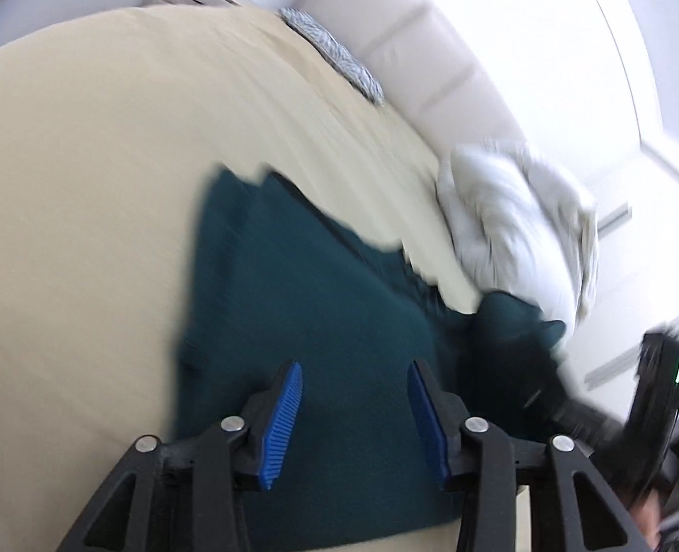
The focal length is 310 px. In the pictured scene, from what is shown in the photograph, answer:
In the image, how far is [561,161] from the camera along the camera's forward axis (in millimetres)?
1717

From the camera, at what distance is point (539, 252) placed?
594 mm

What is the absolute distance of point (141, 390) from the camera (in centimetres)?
10.0

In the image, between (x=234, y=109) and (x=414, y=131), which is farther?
(x=414, y=131)

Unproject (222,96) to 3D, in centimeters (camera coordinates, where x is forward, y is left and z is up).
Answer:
(26.6, 12.5, 19.0)

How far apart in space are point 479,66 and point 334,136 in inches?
59.20

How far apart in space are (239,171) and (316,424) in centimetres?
19.5

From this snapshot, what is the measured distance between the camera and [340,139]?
0.475 metres

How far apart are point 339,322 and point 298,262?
0.167ft

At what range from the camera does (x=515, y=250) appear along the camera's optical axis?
59.6cm

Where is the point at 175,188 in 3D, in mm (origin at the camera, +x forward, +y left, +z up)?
(168, 104, 56)

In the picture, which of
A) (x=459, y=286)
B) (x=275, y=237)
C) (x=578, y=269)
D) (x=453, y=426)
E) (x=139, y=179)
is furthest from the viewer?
(x=578, y=269)

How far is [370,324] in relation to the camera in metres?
0.240

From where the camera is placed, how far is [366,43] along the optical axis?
1200 mm

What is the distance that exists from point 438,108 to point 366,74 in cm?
57.3

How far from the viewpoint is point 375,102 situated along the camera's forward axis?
3.701 feet

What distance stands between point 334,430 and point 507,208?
2.281 ft

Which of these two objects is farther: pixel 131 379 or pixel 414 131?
pixel 414 131

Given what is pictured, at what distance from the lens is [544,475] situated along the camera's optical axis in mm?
55

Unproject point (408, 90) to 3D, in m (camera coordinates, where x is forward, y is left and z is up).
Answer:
(1.379, -0.357, 0.997)

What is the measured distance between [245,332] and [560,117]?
2.342 metres

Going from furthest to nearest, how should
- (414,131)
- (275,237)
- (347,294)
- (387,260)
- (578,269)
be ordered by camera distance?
(414,131) > (578,269) > (387,260) > (347,294) > (275,237)

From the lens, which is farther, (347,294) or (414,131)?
(414,131)
